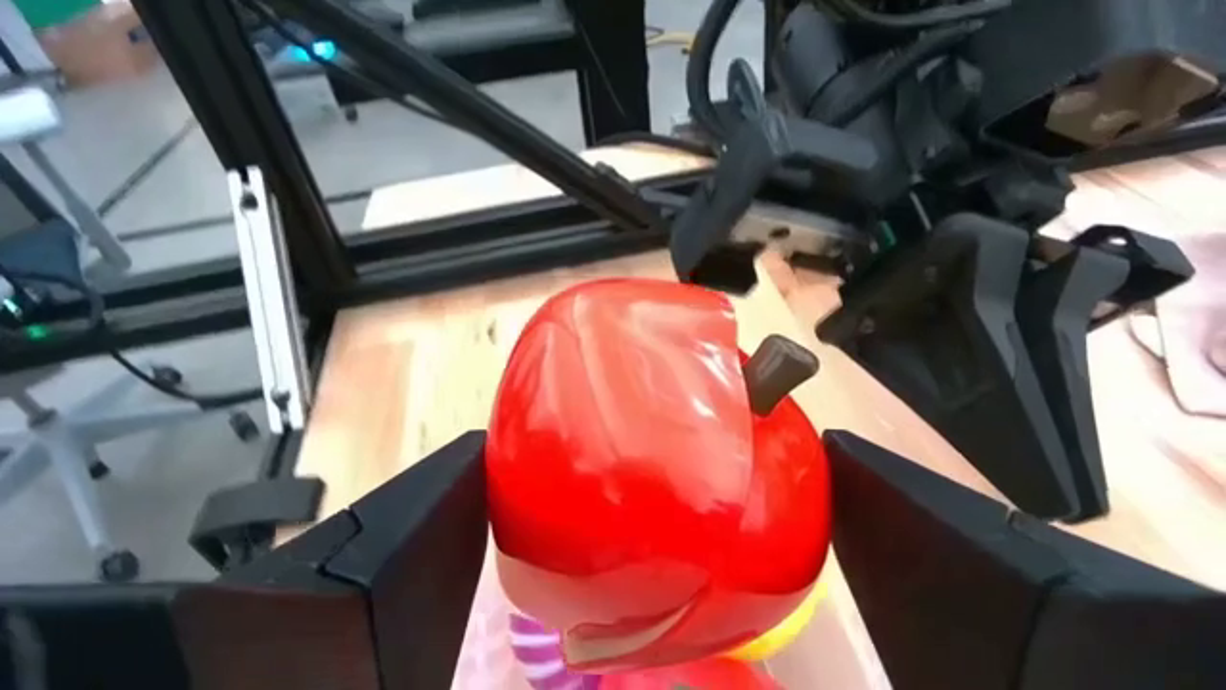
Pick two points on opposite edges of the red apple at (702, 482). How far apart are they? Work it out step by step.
Real span ≈ 5.1 cm
Edges: (487, 482), (830, 482)
Span in the image = 830 − 487 = 343 px
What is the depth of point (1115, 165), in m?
0.46
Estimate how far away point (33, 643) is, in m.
0.04
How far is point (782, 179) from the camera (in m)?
0.17
